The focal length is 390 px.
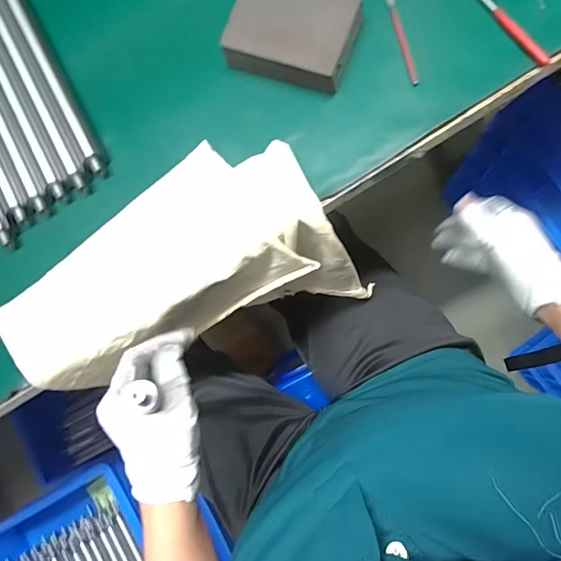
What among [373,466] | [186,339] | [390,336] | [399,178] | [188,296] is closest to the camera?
[373,466]

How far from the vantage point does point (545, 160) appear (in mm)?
614

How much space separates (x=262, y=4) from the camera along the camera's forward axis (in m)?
0.33

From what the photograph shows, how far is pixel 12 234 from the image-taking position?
0.36 meters

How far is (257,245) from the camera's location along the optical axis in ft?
1.05

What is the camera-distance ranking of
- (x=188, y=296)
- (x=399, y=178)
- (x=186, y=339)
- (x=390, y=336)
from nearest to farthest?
(x=186, y=339) → (x=188, y=296) → (x=390, y=336) → (x=399, y=178)

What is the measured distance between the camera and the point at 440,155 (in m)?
1.05

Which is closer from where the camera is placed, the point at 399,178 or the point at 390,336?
the point at 390,336

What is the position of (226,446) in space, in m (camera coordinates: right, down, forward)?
(-0.064, 0.200, 0.463)

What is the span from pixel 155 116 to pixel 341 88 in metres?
0.16

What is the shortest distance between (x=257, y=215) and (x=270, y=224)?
1.3 cm

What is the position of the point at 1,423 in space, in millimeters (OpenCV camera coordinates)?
(-857, 445, 1237)

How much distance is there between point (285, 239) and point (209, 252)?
62 millimetres

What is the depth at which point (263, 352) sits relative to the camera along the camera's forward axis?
1.00 metres

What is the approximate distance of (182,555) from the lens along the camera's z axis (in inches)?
11.29

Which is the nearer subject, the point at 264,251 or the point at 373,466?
the point at 373,466

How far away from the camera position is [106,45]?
387 millimetres

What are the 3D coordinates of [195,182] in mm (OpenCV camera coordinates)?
(-68, -78, 330)

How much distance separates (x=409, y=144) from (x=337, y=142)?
5.6cm

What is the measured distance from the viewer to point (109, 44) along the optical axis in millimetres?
387

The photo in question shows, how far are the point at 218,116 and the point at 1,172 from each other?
0.631ft

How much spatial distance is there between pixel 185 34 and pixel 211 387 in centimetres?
38.1

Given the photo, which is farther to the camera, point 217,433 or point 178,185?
point 217,433
